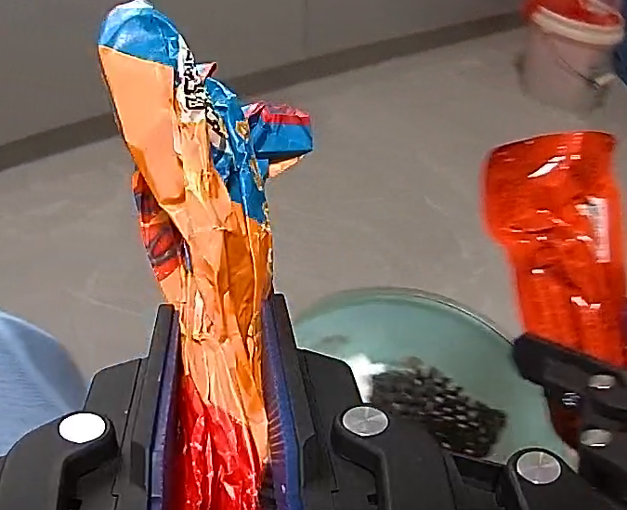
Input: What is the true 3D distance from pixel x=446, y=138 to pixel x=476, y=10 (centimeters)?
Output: 55.5cm
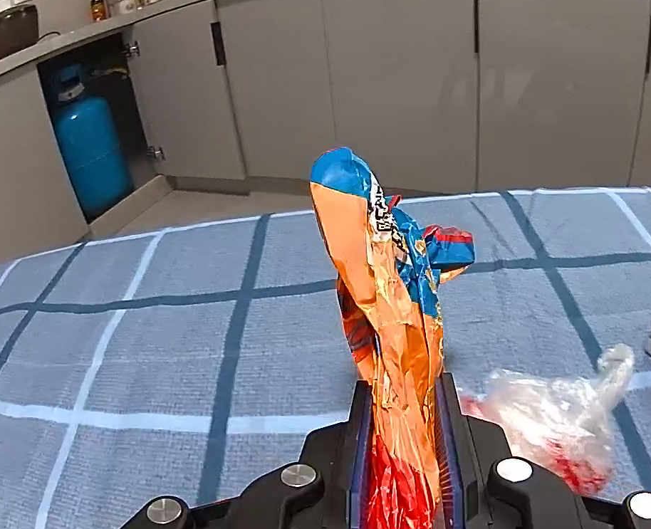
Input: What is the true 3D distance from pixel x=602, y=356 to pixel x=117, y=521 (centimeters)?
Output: 27.0cm
